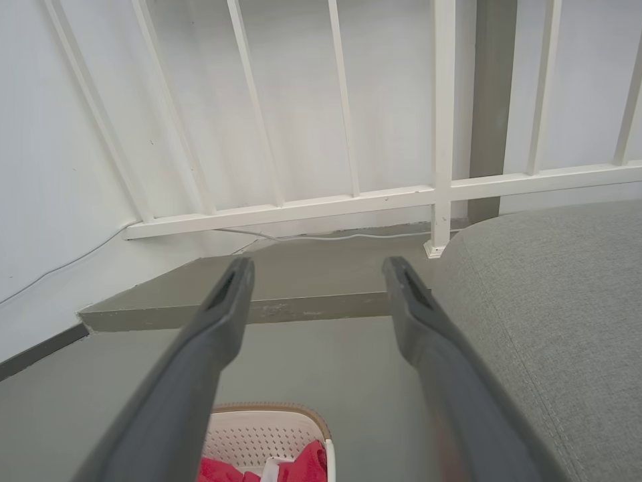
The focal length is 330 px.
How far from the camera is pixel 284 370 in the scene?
0.695 metres

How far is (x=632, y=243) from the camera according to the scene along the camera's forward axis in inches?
13.08

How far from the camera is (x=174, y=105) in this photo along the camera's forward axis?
0.726 metres

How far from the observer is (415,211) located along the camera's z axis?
40.04 inches

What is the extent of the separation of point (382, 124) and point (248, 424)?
814 millimetres

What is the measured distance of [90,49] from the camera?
725mm

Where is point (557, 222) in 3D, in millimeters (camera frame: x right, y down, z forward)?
(288, -22, 402)

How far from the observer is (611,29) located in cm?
69.0

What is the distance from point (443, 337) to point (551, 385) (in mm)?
243

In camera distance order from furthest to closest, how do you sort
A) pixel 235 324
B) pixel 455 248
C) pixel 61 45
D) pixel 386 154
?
1. pixel 386 154
2. pixel 61 45
3. pixel 455 248
4. pixel 235 324

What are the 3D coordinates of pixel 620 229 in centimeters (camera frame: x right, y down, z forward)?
(32.8, -1.3, 35.8)

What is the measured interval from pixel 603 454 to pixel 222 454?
0.496m

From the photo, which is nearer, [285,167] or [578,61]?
[578,61]

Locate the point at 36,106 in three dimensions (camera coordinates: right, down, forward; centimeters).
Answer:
(-64.9, -30.7, 69.5)

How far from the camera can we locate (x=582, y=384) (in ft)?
0.780

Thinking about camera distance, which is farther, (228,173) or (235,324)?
(228,173)

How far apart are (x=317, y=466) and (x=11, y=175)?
0.885m

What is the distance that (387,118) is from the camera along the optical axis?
0.931m

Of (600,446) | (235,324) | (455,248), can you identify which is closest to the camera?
(235,324)

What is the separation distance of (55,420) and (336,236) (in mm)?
836

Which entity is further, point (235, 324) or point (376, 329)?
point (376, 329)

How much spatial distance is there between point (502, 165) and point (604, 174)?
0.782 ft

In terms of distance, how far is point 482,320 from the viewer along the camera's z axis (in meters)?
0.344
